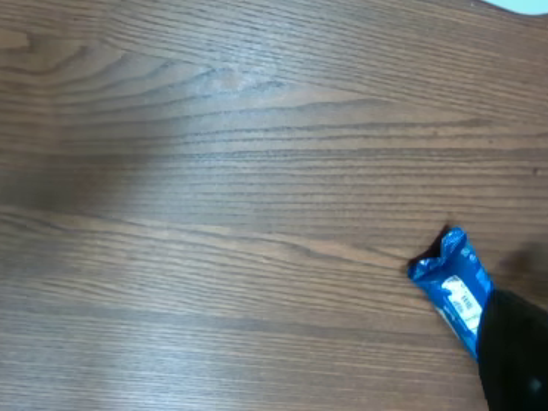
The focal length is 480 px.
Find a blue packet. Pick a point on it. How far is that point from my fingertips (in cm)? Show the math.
Where the fingertips would meet: at (214, 316), depth ≈ 9.5 cm
Blue packet: at (446, 271), depth ≈ 40.0 cm
Forward = object depth − fingertip depth = 40.0 − 9.5 = 30.5 cm
Right of the fingertips ≈ 19.2 cm
Down from the fingertips ≈ 7.1 cm
Straight-line distance = √(forward² + right² + down²) = √(30.5² + 19.2² + 7.1²) = 36.7 cm
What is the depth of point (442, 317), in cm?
42.1
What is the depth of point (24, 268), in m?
0.354
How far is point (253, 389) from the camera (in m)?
0.398
